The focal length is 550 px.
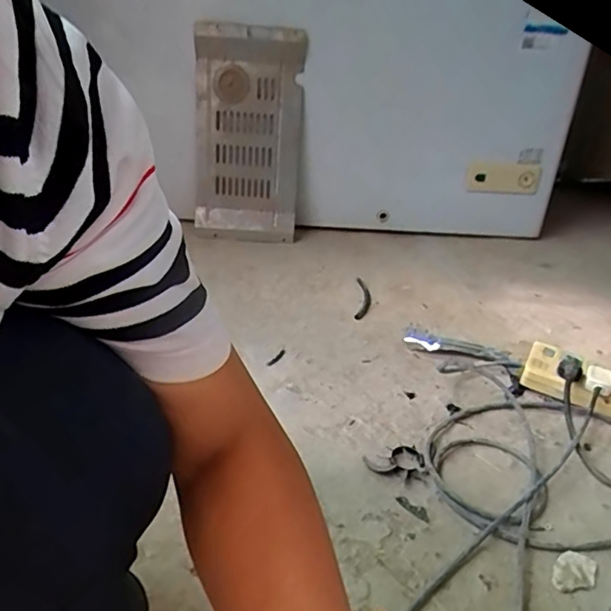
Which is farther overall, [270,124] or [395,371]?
[270,124]

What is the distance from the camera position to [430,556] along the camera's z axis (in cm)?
60.9

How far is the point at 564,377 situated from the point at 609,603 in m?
0.337

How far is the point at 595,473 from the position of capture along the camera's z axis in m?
0.724

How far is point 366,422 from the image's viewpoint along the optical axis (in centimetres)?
80.0

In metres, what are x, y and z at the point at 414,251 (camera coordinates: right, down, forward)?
(0.247, -0.122, 1.251)

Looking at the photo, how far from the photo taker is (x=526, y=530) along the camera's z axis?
640mm

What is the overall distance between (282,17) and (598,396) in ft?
2.885

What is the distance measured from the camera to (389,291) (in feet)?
3.689

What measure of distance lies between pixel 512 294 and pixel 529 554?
645mm

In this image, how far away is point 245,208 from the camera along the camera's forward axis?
1.296m

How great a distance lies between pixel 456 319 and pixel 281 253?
43.3 centimetres

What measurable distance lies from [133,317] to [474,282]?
1072 mm

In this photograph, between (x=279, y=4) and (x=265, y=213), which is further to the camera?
(x=265, y=213)

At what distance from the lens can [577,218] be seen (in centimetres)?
146.4

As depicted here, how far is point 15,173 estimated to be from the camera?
182 millimetres

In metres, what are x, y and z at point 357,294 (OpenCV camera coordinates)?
(0.105, -0.022, 1.127)

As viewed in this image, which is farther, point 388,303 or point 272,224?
point 272,224

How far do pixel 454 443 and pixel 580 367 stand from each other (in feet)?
0.759

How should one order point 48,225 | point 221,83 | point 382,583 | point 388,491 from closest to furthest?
point 48,225
point 382,583
point 388,491
point 221,83

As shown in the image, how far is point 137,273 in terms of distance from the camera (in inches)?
9.43

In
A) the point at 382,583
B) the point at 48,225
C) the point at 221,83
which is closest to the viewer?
the point at 48,225

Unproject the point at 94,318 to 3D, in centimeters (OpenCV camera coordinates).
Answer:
(-8.8, 0.5, 23.1)
